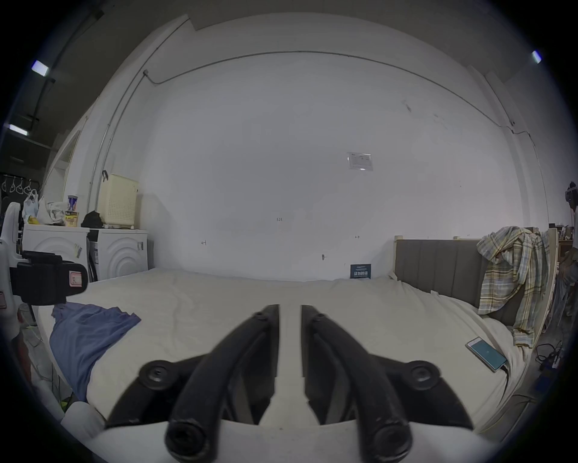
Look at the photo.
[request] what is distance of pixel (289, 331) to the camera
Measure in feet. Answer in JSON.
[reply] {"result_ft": 1.7}
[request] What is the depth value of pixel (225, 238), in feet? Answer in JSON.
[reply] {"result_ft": 4.3}
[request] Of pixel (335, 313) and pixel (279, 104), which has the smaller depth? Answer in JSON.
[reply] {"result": "pixel (335, 313)"}
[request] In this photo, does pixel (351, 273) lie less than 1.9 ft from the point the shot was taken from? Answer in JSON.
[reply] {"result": false}
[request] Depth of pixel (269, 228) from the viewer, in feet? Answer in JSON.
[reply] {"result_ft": 4.3}
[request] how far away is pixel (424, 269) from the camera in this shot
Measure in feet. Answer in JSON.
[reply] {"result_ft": 2.6}
